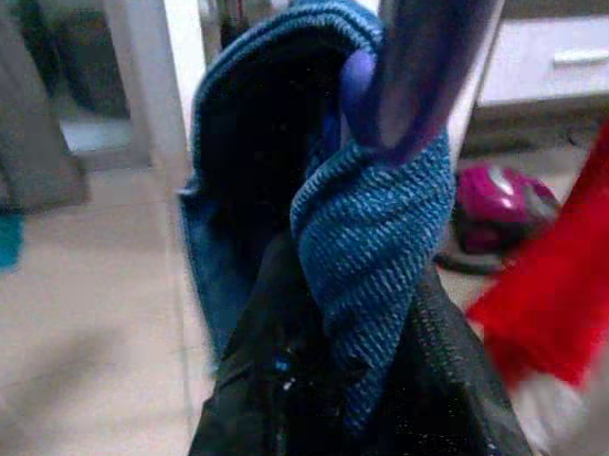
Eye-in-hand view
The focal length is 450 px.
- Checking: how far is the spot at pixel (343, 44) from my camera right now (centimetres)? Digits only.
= 6.6
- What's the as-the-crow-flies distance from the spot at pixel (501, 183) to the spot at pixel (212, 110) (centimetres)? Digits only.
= 109.4
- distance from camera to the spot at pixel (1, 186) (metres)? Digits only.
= 1.088
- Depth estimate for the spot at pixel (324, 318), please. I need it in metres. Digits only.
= 0.061
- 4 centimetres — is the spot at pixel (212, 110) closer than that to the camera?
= no
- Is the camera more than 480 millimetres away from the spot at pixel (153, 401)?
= yes
